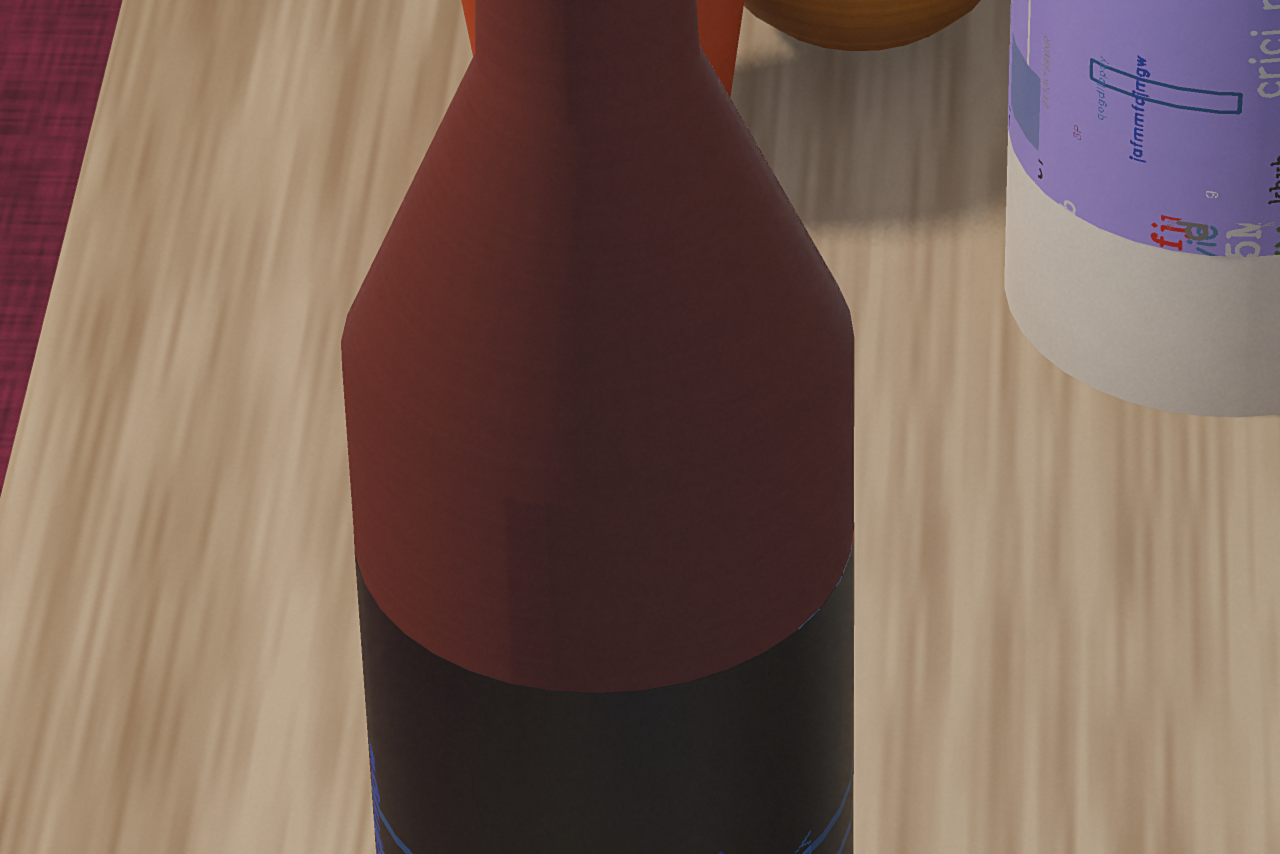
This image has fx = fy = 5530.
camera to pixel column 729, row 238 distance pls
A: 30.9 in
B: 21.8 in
A
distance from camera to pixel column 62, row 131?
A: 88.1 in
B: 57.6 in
A
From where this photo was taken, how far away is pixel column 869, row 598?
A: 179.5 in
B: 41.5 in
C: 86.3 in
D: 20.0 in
B
